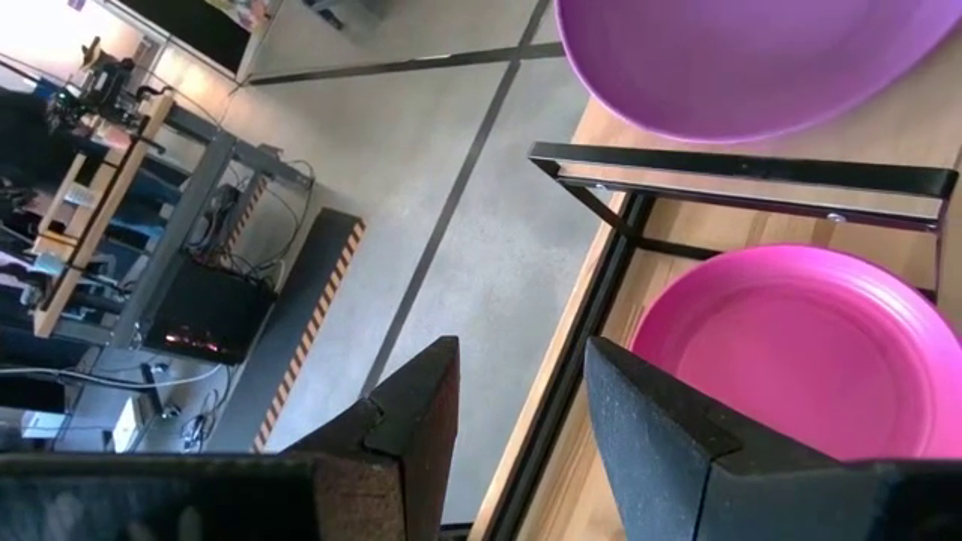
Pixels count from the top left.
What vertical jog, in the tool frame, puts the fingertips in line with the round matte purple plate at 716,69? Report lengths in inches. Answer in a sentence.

The vertical component of the round matte purple plate at 716,69's offset from the gripper axis, in the wrist image, is 2.8 inches up.

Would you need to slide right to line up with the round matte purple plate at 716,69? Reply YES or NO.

YES.

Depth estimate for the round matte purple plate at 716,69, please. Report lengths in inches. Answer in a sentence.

The round matte purple plate at 716,69 has a depth from the camera of 11.2 inches.

